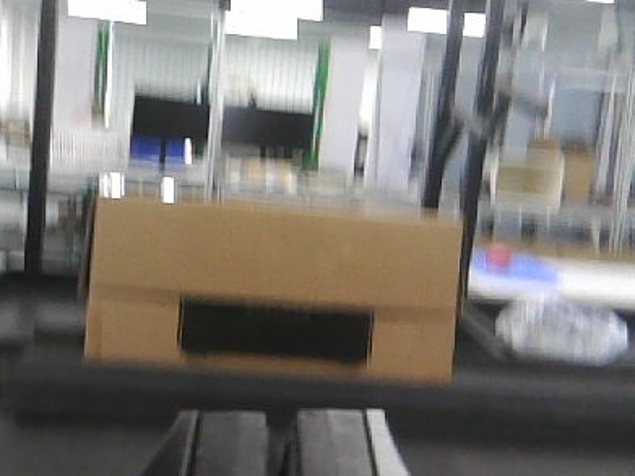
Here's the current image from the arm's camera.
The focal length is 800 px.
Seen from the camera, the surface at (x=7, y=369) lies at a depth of 90.6 centimeters.
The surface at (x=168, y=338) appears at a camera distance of 95.5 centimeters.
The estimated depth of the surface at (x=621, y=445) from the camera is 103.9 centimeters.
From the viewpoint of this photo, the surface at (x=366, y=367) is 100.0 centimeters away.
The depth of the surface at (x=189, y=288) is 95.1 centimeters.
